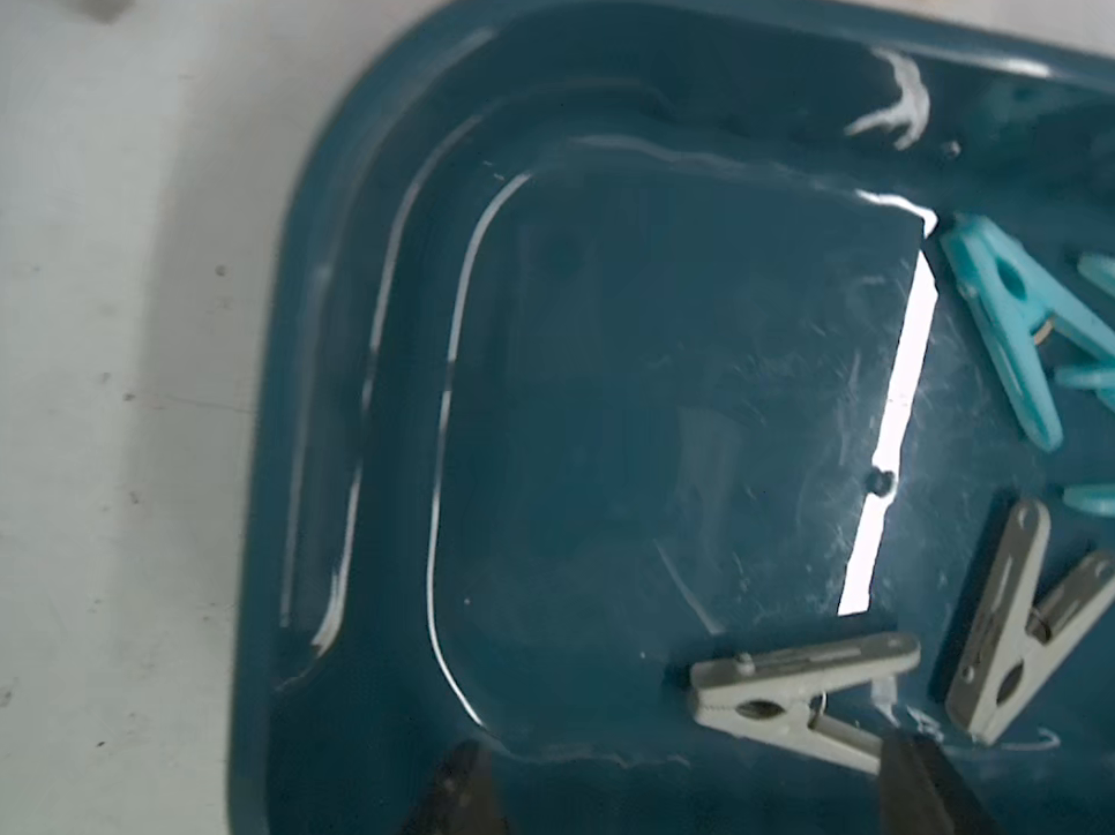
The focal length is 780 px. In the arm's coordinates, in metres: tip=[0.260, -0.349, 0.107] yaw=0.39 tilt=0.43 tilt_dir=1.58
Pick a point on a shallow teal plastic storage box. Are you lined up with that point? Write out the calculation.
Shallow teal plastic storage box: at (597, 467)
Spot straight below the gripper: (604, 535)
Offset right in the image ≈ -0.001 m
Offset up in the image ≈ 0.016 m
Image right, in the arm's axes = (cos(yaw), sin(yaw)) = (cos(0.39), sin(0.39)) = (0.925, 0.380)
Image up, in the arm's axes = (-sin(yaw), cos(yaw)) = (-0.380, 0.925)
Move = offset right × image right + offset up × image up = -0.001 × (0.925, 0.380) + 0.016 × (-0.380, 0.925) = (-0.007, 0.014) m
Goal = tip + move = (0.260, -0.349) + (-0.007, 0.014) = (0.253, -0.335) m
Length of the move = √((-0.007)² + 0.014²) = 0.016 m
Lined up (within 0.02 m)? 0.016 < 0.02, so yes
